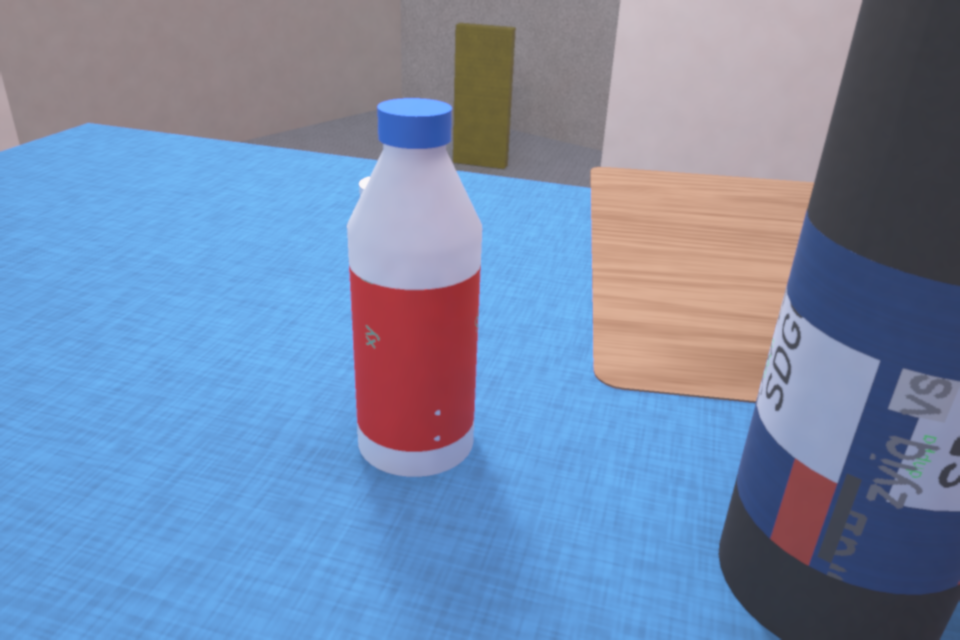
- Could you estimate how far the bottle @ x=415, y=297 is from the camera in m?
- 0.314 m
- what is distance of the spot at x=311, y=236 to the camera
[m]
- 0.611 m
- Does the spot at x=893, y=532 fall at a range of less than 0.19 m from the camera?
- No
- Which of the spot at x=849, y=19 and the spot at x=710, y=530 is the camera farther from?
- The spot at x=849, y=19
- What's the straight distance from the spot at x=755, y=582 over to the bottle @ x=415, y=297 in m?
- 0.175 m
